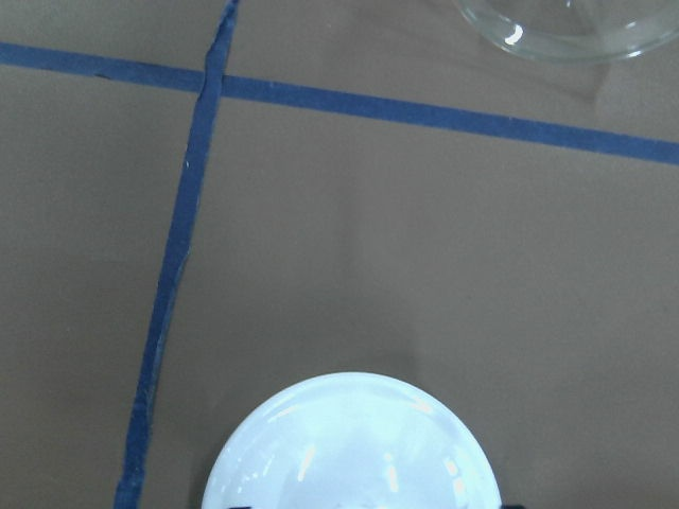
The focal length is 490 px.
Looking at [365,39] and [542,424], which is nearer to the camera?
[542,424]

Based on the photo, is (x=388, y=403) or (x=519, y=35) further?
(x=519, y=35)

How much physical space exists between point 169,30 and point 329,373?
160 mm

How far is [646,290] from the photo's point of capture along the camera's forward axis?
0.200 m

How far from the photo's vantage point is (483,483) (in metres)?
0.184

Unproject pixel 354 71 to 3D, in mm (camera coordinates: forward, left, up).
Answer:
(210, -6, 79)

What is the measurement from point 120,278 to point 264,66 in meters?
0.106

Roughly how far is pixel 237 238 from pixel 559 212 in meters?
0.133

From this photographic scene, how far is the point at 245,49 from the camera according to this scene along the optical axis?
0.692ft

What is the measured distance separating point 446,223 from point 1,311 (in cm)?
18.2

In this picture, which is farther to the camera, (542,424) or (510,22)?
(510,22)

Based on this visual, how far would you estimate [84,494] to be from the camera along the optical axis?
0.186 m

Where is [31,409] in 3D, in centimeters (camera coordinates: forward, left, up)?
(19.1, 12.0, -5.9)

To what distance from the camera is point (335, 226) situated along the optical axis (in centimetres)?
20.1

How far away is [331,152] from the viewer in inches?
8.08

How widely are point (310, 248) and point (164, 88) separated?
92 mm

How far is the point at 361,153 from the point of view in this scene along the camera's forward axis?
0.205 meters

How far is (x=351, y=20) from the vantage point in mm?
213

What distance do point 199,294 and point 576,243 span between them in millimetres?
154

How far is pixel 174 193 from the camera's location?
0.663 feet

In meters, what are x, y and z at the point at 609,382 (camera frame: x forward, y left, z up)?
(0.195, -0.107, -0.049)
